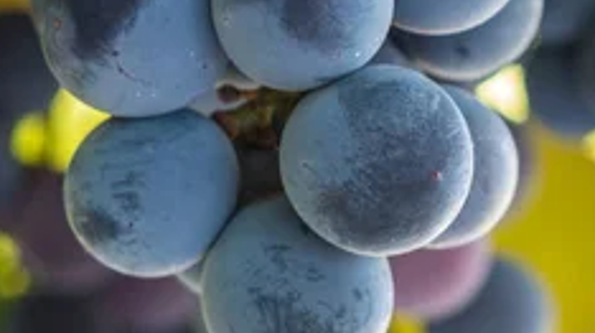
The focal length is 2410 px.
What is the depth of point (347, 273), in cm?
21.0
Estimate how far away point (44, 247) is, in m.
0.294
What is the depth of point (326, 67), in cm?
20.7
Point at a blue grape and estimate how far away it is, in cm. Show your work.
Pixel: (377, 161)
Edge pixels: (283, 176), (471, 146)
Size in pixels = sqrt((471 - 283)^2 + (176 - 146)^2) = 190 px
Actual size ≈ 1.6 cm
Distance = focal length * actual size / size in pixels = 2410 * 1.6 / 190 = 20.3 cm
